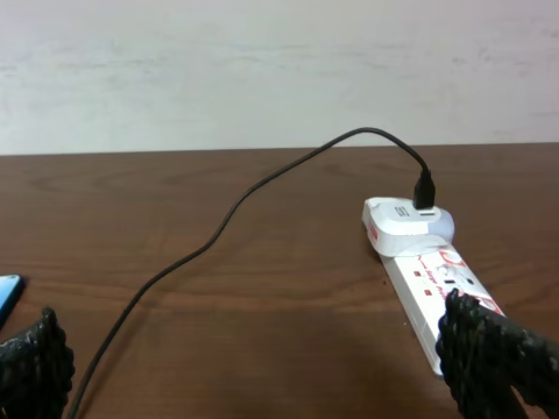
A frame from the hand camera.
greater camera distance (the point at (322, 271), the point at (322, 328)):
the point at (322, 271)
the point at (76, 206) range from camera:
46 centimetres
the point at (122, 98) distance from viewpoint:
57 centimetres
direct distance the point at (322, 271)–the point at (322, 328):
7 centimetres
